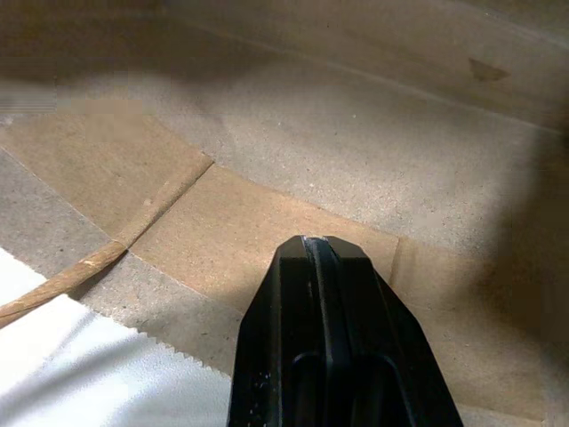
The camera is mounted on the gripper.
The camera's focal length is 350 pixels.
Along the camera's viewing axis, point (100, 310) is 3.6 inches out.
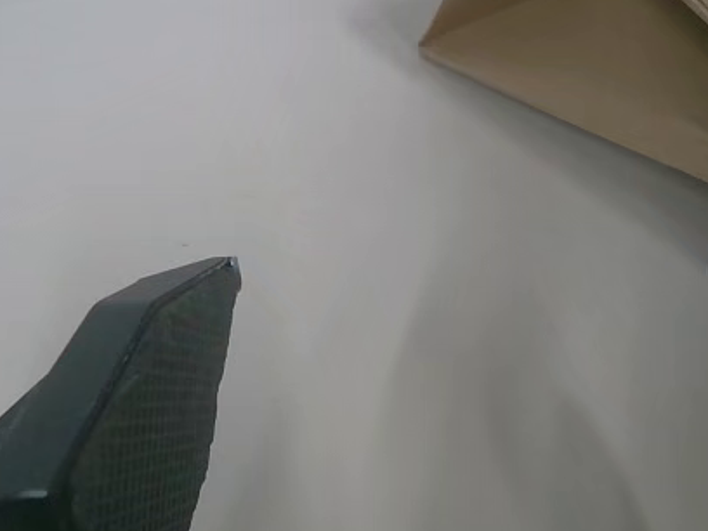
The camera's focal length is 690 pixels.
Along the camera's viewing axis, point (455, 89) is 8.0 inches out.
